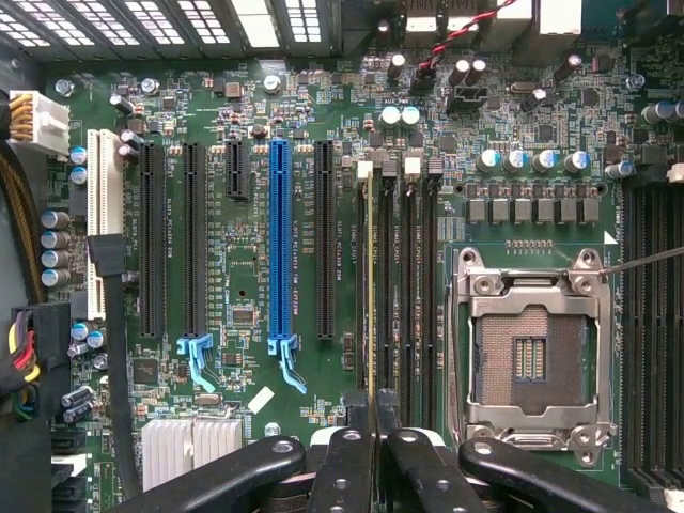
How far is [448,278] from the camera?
0.198 metres

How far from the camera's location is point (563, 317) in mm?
195

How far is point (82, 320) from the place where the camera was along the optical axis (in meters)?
0.201

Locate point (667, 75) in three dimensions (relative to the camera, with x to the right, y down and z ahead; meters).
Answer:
(0.154, -0.088, 0.197)

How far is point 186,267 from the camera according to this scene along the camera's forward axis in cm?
19.8

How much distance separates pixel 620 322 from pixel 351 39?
7.27 inches

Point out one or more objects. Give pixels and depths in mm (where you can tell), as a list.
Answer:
- ram (371, 289)
- open cpu socket (531, 358): 197 mm

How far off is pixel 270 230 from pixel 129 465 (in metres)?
0.131

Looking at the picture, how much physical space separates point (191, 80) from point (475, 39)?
13.4 centimetres

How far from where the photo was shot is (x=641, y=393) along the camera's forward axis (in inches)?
7.67

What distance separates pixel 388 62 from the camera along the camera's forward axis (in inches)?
7.85

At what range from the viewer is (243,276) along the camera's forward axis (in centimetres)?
20.1

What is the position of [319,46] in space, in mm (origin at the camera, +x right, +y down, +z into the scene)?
(-10, -98, 190)

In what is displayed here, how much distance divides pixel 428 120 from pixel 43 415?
21.9 centimetres

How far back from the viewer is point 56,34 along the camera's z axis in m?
0.179
